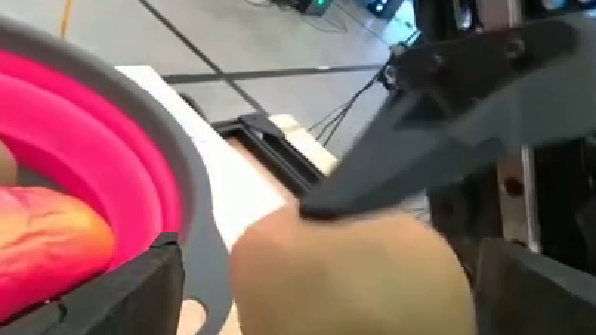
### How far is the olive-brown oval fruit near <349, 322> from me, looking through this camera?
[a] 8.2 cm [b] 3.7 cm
[a]

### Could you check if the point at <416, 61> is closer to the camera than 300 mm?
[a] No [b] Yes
[b]

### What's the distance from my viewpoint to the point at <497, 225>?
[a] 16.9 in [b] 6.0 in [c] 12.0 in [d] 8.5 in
[b]

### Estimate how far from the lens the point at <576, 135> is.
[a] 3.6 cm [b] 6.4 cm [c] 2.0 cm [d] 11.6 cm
[d]

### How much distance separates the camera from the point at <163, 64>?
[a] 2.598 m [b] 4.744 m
[a]

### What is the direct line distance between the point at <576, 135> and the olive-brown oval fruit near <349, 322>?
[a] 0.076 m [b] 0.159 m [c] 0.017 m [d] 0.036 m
[a]

